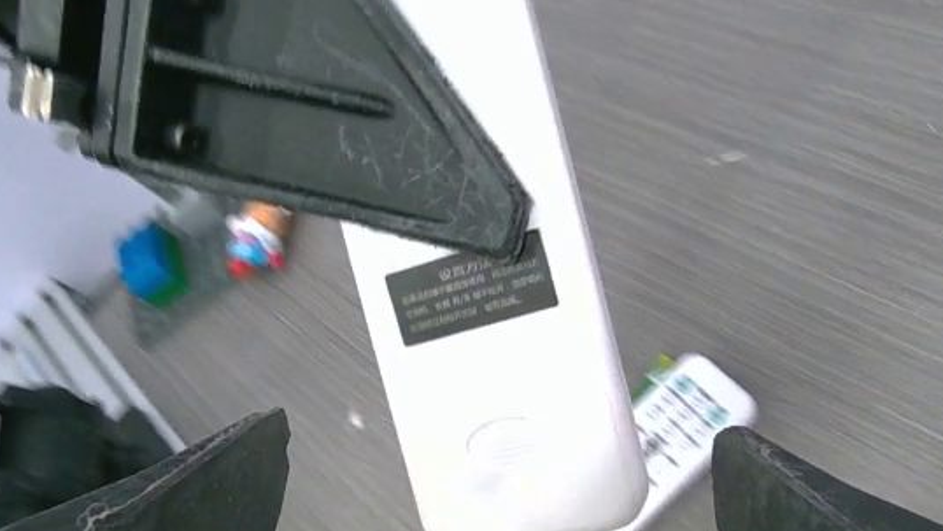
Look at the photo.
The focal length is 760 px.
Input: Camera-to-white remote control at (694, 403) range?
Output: Around 39.5 cm.
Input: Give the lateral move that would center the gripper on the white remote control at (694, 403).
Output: Right by 9.8 cm.
